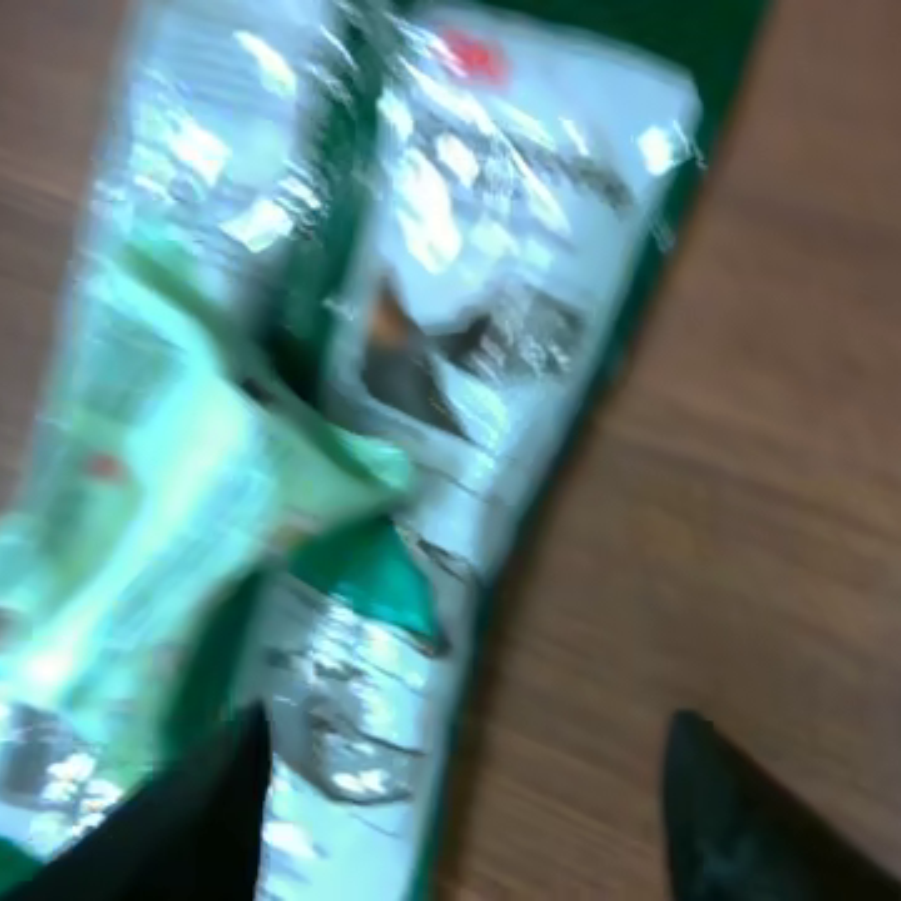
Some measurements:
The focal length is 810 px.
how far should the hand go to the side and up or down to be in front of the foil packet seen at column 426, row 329 0.9 centimetres to the left, 2.1 centimetres up
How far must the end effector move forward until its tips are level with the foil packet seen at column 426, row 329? 10.2 centimetres
